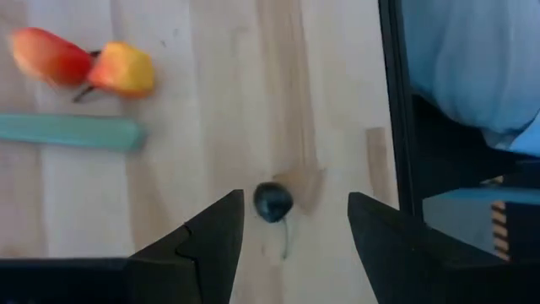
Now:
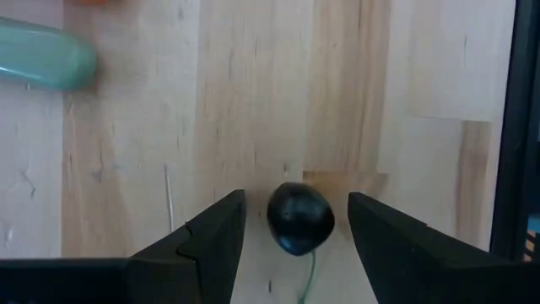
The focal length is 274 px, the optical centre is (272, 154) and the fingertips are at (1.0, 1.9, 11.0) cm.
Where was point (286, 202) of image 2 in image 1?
[262, 193]
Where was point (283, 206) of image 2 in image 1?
[262, 194]
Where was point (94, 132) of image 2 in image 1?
[145, 170]
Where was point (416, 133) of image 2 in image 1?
[338, 141]
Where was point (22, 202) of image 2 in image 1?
[105, 216]
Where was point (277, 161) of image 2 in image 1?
[255, 171]
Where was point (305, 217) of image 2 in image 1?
[275, 201]
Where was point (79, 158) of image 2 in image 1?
[137, 186]
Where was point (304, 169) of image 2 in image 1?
[272, 174]
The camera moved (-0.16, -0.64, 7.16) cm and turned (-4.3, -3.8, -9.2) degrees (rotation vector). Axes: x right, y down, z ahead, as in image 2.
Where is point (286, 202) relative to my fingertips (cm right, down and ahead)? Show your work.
In image 1: (262, 193)
Lens distortion: small
With the camera's turn undone = (262, 193) rotated by (4.3, 3.8, 9.2) degrees = (276, 172)
Parallax in y = 172 − 202 = -30 px
Pixels from centre = 172 − 154 = 18 px
Depth = (focal length × move down − pixels from centre × move ahead) ÷ parallax = (274 × (-0.64) − 18 × 7.16) ÷ (-30) = (-175.36 − 128.88) ÷ (-30) = -304.24 ÷ (-30) = 10.1 cm
Right of the camera = (x − centre x) × depth ÷ focal length = (286 − 272) × 10.1 ÷ 274 = 0.5 cm
Down from the camera = (y − centre y) × depth ÷ focal length = (202 − 154) × 10.1 ÷ 274 = 1.8 cm
From the fingertips = (right, down, depth) − fingertips = (0.5, 1.8, 10.1) − (1.0, 1.9, 11.0) = (-0.5, -0.1, -0.9) cm
Is that point where the fingertips would close? yes
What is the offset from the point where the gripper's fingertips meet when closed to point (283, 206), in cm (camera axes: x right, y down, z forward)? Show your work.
In image 1: (262, 194)
Lens distortion: small
With the camera's turn undone = (262, 194) rotated by (4.3, 3.8, 9.2) degrees = (276, 173)
Parallax in y = 173 − 206 = -33 px
Pixels from centre = 173 − 154 = 19 px
Depth = (focal length × move down − pixels from centre × move ahead) ÷ parallax = (274 × (-0.64) − 19 × 7.16) ÷ (-33) = (-175.36 − 136.04) ÷ (-33) = -311.4 ÷ (-33) = 9.4 cm
Right of the camera = (x − centre x) × depth ÷ focal length = (283 − 272) × 9.4 ÷ 274 = 0.4 cm
Down from the camera = (y − centre y) × depth ÷ focal length = (206 − 154) × 9.4 ÷ 274 = 1.8 cm
From the fingertips = (right, down, depth) − fingertips = (0.4, 1.8, 9.4) − (1.0, 1.9, 11.0) = (-0.6, -0.1, -1.6) cm
Is that point where the fingertips would close? yes
